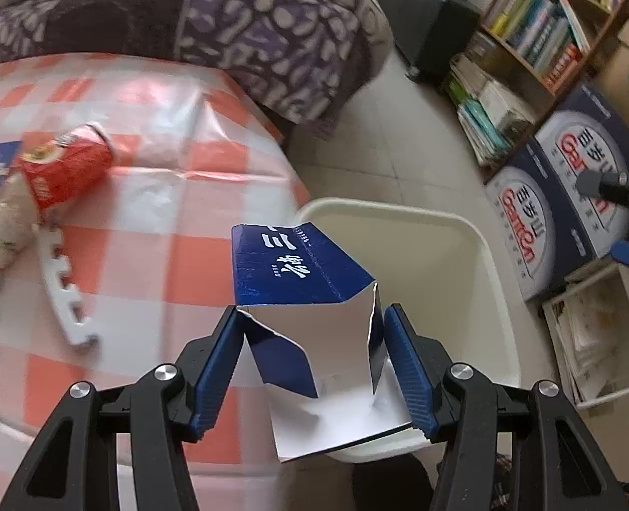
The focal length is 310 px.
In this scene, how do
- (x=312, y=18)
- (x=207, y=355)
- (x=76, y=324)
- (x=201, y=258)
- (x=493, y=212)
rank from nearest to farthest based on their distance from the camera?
(x=207, y=355) → (x=76, y=324) → (x=201, y=258) → (x=312, y=18) → (x=493, y=212)

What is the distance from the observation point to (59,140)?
0.181 metres

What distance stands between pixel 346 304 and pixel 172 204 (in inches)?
7.88

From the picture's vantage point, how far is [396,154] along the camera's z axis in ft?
2.602

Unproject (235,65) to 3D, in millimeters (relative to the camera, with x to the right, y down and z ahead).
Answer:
(-122, -289, 398)

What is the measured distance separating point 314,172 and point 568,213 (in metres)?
0.620

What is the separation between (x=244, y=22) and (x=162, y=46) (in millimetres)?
133

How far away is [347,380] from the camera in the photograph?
0.109 m

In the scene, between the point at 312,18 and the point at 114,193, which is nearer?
the point at 114,193

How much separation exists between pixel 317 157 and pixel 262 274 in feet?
2.042

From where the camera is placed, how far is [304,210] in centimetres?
27.6

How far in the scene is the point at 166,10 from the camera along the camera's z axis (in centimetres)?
31.6

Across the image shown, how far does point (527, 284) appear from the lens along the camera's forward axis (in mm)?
668

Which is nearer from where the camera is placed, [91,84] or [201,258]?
[201,258]

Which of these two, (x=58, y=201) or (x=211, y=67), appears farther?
(x=211, y=67)

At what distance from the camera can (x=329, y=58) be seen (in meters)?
0.406

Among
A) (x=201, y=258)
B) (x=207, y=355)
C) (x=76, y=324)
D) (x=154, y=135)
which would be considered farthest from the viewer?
(x=154, y=135)

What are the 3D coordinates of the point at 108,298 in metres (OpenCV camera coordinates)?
(-0.156, 0.035, 0.195)

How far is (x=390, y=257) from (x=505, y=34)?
99.0 cm

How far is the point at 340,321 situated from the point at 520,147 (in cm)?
86.2

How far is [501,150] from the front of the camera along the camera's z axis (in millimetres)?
746

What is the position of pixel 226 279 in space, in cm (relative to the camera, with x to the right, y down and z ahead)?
(-6.7, 1.9, 23.0)

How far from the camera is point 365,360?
11.0 cm
